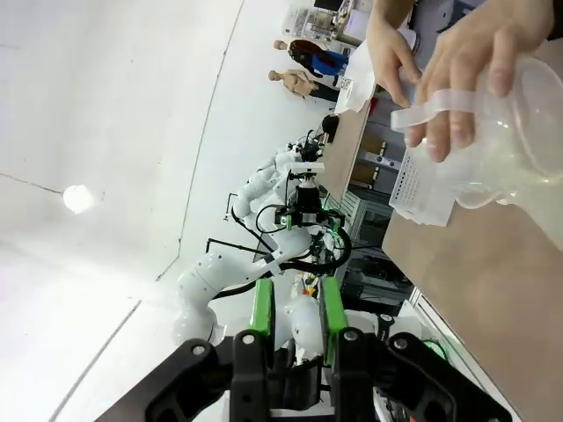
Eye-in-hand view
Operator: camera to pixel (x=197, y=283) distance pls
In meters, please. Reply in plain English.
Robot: Roughly 0.81 metres from the viewpoint.
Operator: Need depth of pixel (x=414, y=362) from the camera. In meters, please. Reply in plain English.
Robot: Its depth is about 0.09 metres.
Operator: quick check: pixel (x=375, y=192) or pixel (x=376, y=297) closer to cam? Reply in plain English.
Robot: I'd say pixel (x=376, y=297).
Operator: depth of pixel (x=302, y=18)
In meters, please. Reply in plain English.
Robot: 4.21 metres, roughly.
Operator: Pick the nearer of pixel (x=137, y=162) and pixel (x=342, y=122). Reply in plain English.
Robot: That would be pixel (x=342, y=122).
